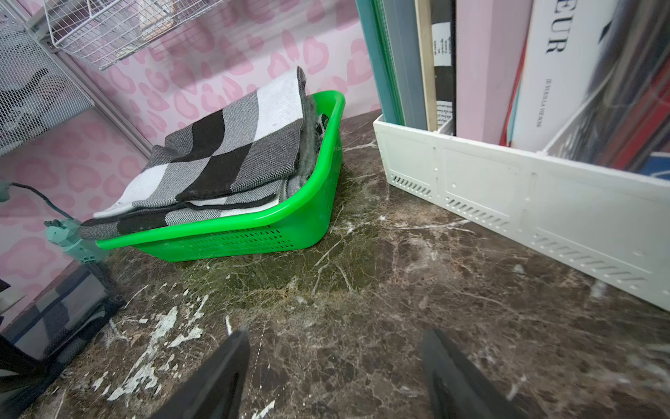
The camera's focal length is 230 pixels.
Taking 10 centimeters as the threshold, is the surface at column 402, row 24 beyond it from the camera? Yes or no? Yes.
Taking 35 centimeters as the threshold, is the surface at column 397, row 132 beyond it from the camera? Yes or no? No.
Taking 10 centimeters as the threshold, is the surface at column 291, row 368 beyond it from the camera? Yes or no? Yes.
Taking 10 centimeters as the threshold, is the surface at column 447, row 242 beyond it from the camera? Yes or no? Yes.
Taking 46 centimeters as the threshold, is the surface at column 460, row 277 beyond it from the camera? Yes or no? No.
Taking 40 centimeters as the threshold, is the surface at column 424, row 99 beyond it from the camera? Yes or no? No.
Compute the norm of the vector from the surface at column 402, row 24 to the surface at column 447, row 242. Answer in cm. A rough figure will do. Roughly 20 centimeters.
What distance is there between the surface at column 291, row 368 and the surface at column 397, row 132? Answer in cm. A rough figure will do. Roughly 24 centimeters.
